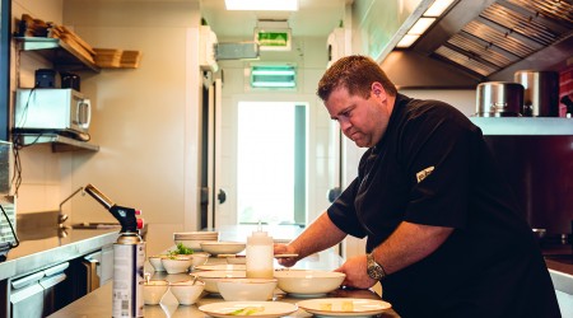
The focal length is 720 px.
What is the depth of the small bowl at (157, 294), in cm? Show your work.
Edges: (142, 288), (168, 288)
Real size ≈ 6.0 cm
Size in pixels = 168 - 142 = 26 px
Depth = focal length × real size / size in pixels = 720 × 6.0 / 26 = 166.2 cm
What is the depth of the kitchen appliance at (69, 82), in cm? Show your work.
Edges: (61, 81), (80, 81)
Real size ≈ 13.3 cm
Size in pixels = 80 - 61 = 19 px
Depth = focal length × real size / size in pixels = 720 × 13.3 / 19 = 504.0 cm
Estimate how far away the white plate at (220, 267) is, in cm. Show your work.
Edges: (194, 267), (245, 266)
Real size ≈ 15.8 cm
Size in pixels = √((245 - 194)² + (267 - 266)²) = 51 px
Depth = focal length × real size / size in pixels = 720 × 15.8 / 51 = 223.1 cm
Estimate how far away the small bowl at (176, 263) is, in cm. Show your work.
Edges: (162, 264), (191, 262)
Real size ≈ 9.3 cm
Size in pixels = √((191 - 162)² + (264 - 262)²) = 29 px
Depth = focal length × real size / size in pixels = 720 × 9.3 / 29 = 230.9 cm
